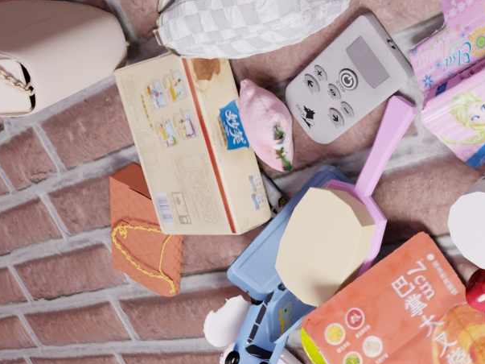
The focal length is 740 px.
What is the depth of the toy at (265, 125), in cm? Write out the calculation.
Edges: (249, 79), (282, 172)
True size ≈ 10.4 cm
Size in the image = √((282 − 249)² + (172 − 79)²) = 99 px
Distance = focal length × true size / size in the image = 740 × 10.4 / 99 = 77.7 cm
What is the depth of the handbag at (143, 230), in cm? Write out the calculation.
Edges: (138, 164), (143, 286)
True size ≈ 16.9 cm
Size in the image = √((143 − 138)² + (286 − 164)²) = 122 px
Distance = focal length × true size / size in the image = 740 × 16.9 / 122 = 102.5 cm
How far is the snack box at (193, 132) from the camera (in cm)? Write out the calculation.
Edges: (167, 52), (219, 235)
True size ≈ 21.7 cm
Size in the image = √((219 − 167)² + (235 − 52)²) = 190 px
Distance = focal length × true size / size in the image = 740 × 21.7 / 190 = 84.5 cm
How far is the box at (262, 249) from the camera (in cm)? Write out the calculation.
Edges: (345, 175), (242, 290)
True size ≈ 17.2 cm
Size in the image = √((345 − 242)² + (290 − 175)²) = 154 px
Distance = focal length × true size / size in the image = 740 × 17.2 / 154 = 82.6 cm
